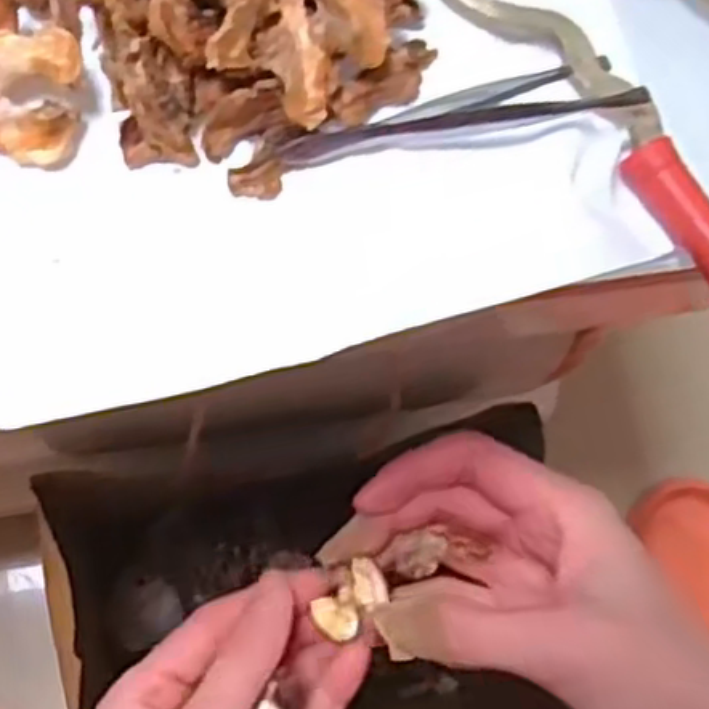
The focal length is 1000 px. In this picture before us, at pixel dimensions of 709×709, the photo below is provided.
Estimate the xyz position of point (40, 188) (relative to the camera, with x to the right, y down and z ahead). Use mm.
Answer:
(-71, -37, 214)

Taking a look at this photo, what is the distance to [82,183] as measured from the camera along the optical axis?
21.7cm

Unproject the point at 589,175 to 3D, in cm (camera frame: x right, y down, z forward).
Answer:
(5.1, -4.1, 22.8)

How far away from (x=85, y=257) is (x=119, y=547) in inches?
16.55

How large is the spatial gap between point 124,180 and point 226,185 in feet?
0.076

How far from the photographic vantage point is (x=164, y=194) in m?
0.219

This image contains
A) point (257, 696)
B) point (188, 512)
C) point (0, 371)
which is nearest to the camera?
point (0, 371)

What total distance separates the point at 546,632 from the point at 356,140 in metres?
0.155

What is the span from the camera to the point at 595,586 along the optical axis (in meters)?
0.315

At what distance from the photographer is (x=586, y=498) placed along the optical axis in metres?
0.329

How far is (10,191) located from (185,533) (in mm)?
429

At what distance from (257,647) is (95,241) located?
15.2 cm

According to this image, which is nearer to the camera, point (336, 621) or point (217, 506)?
point (336, 621)

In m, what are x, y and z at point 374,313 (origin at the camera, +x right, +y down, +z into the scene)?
(0.003, -0.009, 0.217)

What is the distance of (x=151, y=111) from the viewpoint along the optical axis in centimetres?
21.4

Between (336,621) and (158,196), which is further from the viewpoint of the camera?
(336,621)

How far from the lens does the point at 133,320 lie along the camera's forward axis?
0.697 feet

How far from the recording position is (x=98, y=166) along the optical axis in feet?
0.715

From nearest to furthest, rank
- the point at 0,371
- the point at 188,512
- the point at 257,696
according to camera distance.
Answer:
the point at 0,371 → the point at 257,696 → the point at 188,512

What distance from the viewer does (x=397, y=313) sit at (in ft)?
0.712

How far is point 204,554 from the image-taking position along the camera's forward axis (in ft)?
2.029

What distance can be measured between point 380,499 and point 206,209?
0.146 metres

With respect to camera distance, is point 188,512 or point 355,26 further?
point 188,512
